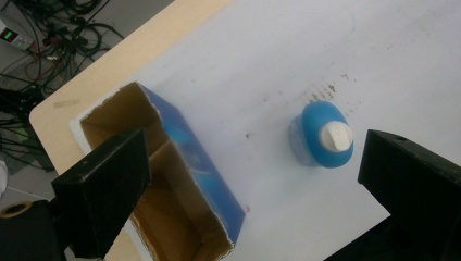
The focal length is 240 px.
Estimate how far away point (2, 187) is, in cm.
124.8
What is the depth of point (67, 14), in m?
1.291
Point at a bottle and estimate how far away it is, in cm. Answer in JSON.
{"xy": [324, 135], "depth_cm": 25.0}
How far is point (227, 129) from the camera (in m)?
0.454
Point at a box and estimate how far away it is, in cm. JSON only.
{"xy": [163, 179], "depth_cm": 44.5}
